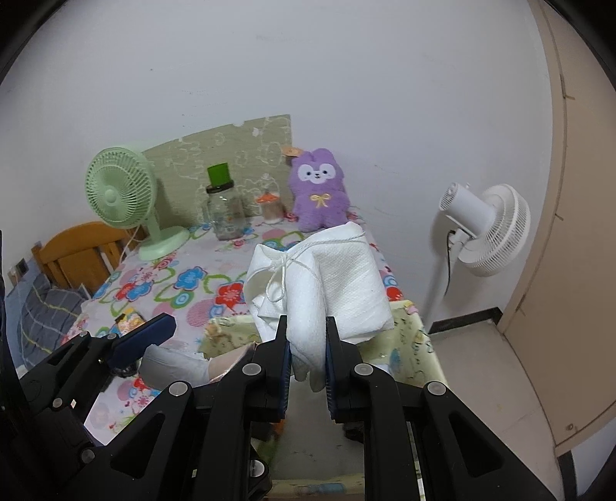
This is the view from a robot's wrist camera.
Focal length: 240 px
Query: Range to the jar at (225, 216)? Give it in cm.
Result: Maybe 53.6 centimetres.
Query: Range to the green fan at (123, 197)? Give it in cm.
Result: Maybe 40.2 centimetres.
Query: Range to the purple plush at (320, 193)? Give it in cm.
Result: Maybe 52.8 centimetres.
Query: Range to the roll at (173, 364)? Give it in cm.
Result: Maybe 11.1 centimetres.
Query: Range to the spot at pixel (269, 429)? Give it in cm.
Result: Maybe 15.8 centimetres.
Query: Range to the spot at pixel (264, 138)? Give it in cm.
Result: Maybe 56.5 centimetres.
